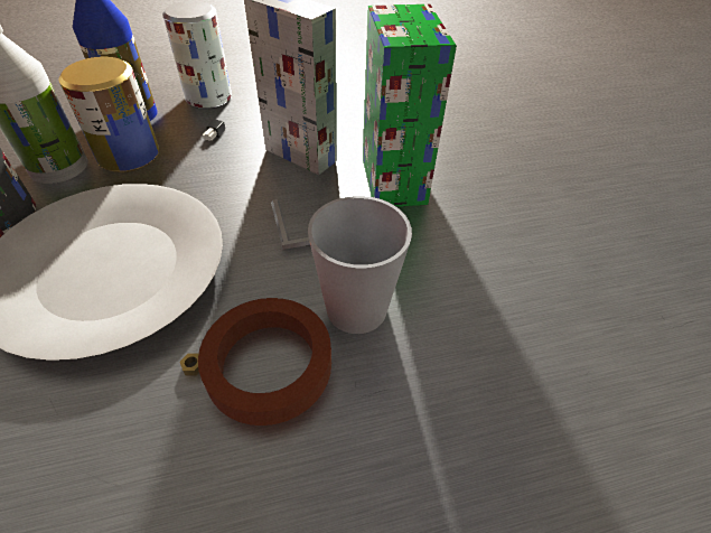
**Of the two, the plug at (214, 130) and the box at (404, 100), which one is farther back?**
the plug

**Quick one: depth of the can at (198, 53) in mm?**
602 millimetres

**Can you see whether the spot at pixel (492, 117) or the spot at pixel (119, 361) is farther from the camera?**
the spot at pixel (492, 117)

**what's the real distance the plug at (214, 130) to the spot at pixel (539, 532)
[mm]**
558 millimetres

**At what distance from the camera does the spot at pixel (384, 174) appear in mm?**
494 millimetres

**Depth to the spot at pixel (167, 435), please. [mm]**
352 millimetres

**Compute the depth of the spot at pixel (539, 532) in camera coordinates. [mm]**
313 millimetres

**What is the distance between the camera and the spot at pixel (505, 361) in mm?**
401 millimetres

